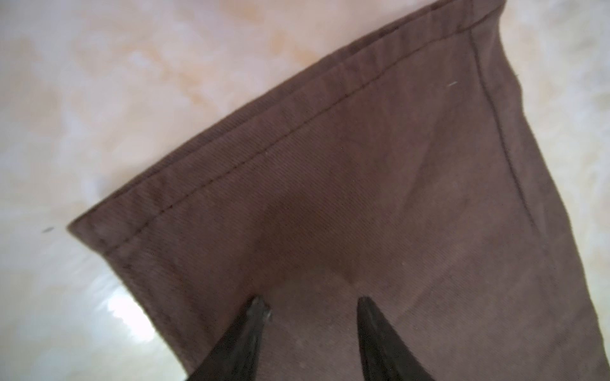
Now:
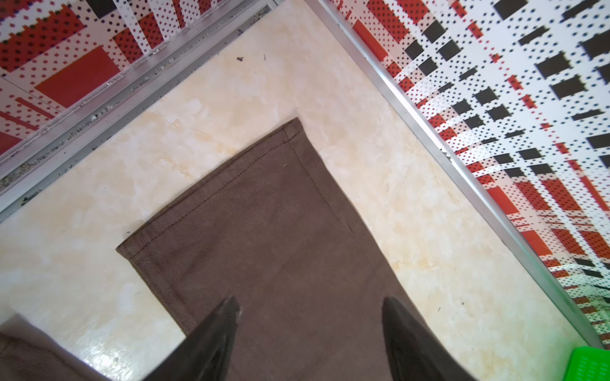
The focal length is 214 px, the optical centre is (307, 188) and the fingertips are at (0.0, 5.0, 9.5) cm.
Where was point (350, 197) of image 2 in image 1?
[555, 178]
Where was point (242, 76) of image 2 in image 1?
out of view
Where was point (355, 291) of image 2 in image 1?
[531, 360]
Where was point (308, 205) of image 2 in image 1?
[481, 182]
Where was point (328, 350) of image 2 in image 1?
out of view
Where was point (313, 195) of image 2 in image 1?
[494, 161]
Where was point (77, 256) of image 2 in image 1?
out of view
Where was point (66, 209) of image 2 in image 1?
out of view
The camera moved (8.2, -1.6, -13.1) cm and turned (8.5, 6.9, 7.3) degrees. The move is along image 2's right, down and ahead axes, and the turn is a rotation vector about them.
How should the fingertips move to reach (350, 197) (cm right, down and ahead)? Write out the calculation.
Same point in image 1: (555, 178)
Lens distortion: small
Corrected for the turn = (555, 178) rotated by (-8.5, -6.9, -7.3) degrees = (500, 183)
Parallax in x = 500 - 350 = 150 px
Pixels from centre = 500 - 307 = 193 px
Depth = (focal length · move right - pixels from centre · move ahead) / parallax = (214 · 8.2 - 193 · (-13.1)) / 150 = (1754.8 - (-2528.3)) / 150 = 4283.1 / 150 = 28.6 cm
Right of the camera = (x - centre x) · depth / focal length = (350 - 307) · 28.6 / 214 = 5.7 cm
Down from the camera = (y - centre y) · depth / focal length = (197 - 188) · 28.6 / 214 = 1.2 cm
Offset = (right, down, depth) - fingertips = (5.7, 1.2, 28.6) - (0.0, 5.0, 9.5) = (5.7, -3.8, 19.1) cm
Would closing now pinch that exact spot? no
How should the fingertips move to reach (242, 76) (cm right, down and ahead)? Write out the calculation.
Same point in image 1: out of view, so can't triangulate
Estimated depth ≈ 25.3 cm
Right of the camera ≈ -7.7 cm
Down from the camera ≈ -12.4 cm
Offset = (right, down, depth) - fingertips = (-7.7, -12.4, 25.3) - (0.0, 5.0, 9.5) = (-7.7, -17.4, 15.8) cm
Would closing now pinch that exact spot? no
